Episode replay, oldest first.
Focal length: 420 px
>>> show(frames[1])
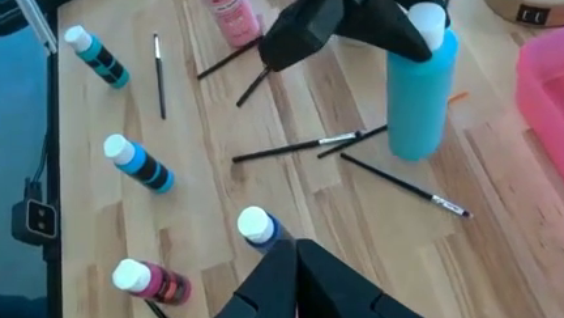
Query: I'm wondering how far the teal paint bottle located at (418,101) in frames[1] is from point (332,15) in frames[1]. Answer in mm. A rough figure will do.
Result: 132 mm
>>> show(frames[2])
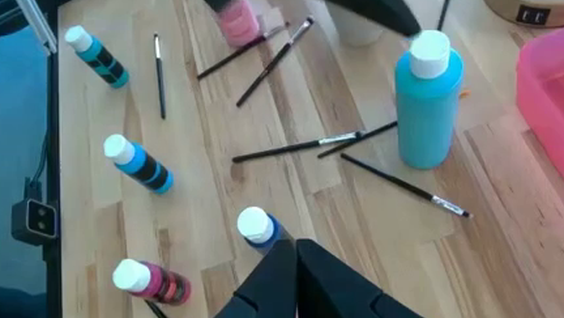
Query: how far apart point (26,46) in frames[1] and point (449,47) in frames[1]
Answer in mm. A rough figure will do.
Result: 2341 mm
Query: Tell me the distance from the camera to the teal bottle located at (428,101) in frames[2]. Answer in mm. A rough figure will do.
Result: 327 mm
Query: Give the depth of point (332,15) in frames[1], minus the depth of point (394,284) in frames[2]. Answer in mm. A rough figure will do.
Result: -162 mm
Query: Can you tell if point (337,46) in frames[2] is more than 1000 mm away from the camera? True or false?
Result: false
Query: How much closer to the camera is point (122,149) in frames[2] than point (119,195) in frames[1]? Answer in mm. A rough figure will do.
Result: 97 mm
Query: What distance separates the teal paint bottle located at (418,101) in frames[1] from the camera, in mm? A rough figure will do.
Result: 338 mm
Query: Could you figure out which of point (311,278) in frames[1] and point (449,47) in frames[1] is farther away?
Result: point (449,47) in frames[1]
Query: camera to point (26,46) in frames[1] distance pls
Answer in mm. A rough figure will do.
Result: 2105 mm
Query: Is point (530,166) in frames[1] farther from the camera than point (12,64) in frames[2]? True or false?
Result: false
